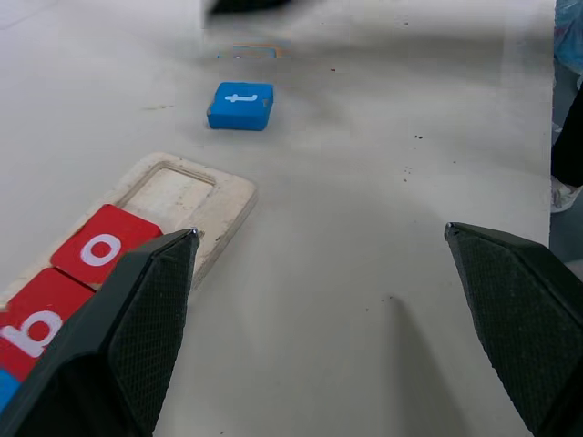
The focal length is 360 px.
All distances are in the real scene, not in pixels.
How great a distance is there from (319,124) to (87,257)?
12.4 centimetres

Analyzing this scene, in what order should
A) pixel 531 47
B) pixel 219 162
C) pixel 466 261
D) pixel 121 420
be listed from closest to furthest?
pixel 121 420, pixel 466 261, pixel 219 162, pixel 531 47

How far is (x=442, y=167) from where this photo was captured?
16.7 cm

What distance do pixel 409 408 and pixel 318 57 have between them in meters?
0.205

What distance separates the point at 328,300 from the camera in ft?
0.415

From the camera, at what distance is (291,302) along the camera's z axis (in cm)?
12.6

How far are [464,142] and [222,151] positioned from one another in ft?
0.395

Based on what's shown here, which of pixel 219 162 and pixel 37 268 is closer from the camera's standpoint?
pixel 37 268

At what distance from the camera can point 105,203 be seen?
0.154m

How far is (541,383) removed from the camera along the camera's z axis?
6.4cm

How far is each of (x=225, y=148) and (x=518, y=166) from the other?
0.462 feet

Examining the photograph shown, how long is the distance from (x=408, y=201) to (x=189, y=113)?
0.415 ft

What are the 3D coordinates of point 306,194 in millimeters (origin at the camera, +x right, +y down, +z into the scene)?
(7, -11, 158)

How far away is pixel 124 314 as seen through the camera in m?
0.062

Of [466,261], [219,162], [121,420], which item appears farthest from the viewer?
[219,162]

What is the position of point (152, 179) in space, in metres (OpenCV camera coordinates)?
(-0.064, -0.019, 0.167)

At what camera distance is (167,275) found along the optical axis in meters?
0.080

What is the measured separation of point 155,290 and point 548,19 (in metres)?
0.338

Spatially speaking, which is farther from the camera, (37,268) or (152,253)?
(37,268)

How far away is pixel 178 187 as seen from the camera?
16.3 cm

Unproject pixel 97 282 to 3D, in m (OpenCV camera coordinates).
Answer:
(-0.067, 0.022, 0.124)

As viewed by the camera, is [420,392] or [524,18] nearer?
[420,392]

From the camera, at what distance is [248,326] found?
0.399 ft
